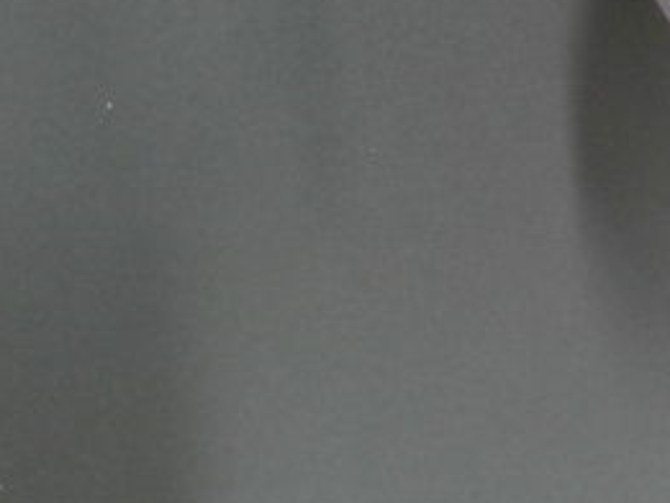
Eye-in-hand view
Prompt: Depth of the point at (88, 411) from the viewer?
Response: Around 0.305 m.

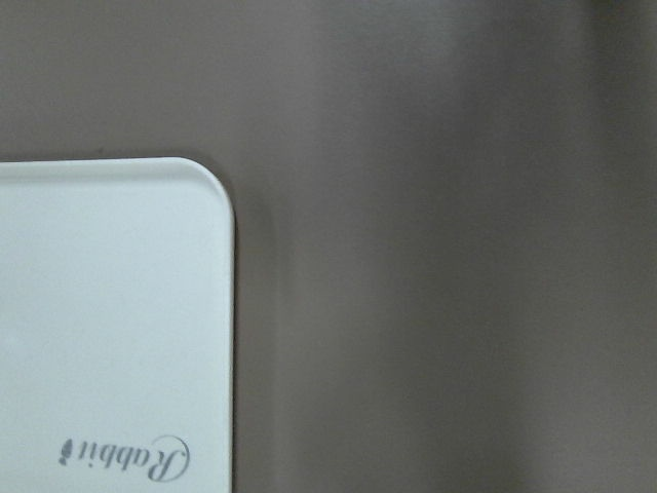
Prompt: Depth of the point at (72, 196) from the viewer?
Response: Around 0.285 m.

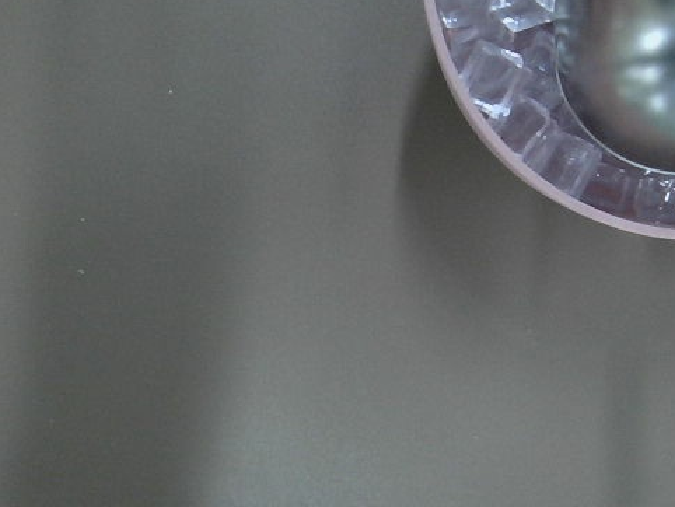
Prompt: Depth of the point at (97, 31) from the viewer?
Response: Around 0.324 m.

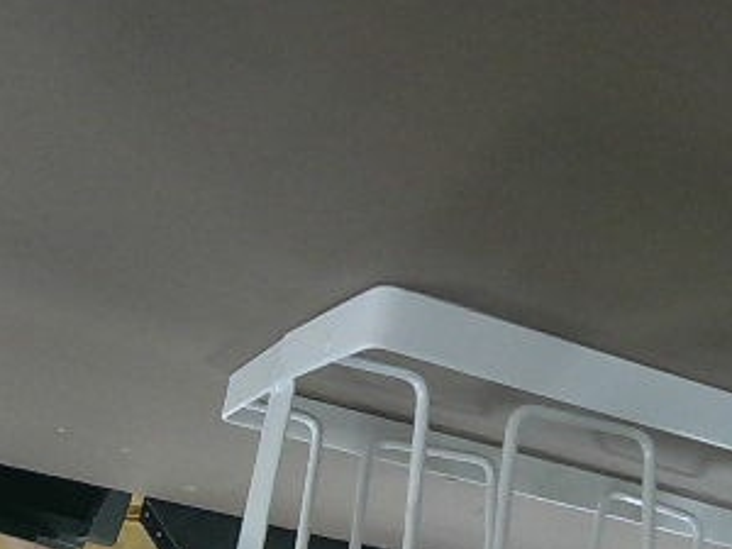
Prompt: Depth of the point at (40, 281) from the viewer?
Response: Around 0.296 m.

